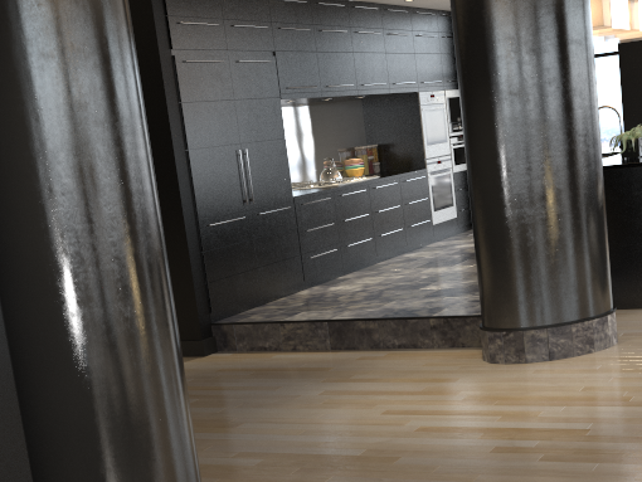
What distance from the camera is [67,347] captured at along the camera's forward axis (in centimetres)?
347

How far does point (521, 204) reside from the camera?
668cm

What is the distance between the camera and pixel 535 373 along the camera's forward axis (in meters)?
6.49

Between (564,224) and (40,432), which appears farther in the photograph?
(564,224)

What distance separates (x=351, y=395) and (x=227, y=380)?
119cm

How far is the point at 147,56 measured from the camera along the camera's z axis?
8.20m

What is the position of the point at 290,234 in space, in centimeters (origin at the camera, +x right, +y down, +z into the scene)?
(-26, -5, 952)

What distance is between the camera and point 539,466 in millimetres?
4752

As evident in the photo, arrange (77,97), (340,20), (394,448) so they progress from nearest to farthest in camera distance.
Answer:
(77,97) → (394,448) → (340,20)

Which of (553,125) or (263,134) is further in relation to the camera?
(263,134)

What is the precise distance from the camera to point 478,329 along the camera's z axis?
7401mm

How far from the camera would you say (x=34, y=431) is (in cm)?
358

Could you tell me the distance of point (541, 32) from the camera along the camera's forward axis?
6600 millimetres

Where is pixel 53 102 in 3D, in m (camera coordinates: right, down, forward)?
(-0.79, -0.41, 3.41)

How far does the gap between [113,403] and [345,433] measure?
238 centimetres

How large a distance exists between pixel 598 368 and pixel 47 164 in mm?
3990

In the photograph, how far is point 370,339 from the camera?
7.81 metres

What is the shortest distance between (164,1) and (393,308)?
9.02 ft

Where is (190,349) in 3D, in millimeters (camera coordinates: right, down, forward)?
(-979, 818, 8388)

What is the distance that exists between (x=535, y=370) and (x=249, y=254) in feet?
10.2

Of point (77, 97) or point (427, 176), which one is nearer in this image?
point (77, 97)

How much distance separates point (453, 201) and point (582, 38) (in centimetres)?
601

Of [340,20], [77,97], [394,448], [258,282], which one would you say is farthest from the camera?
[340,20]
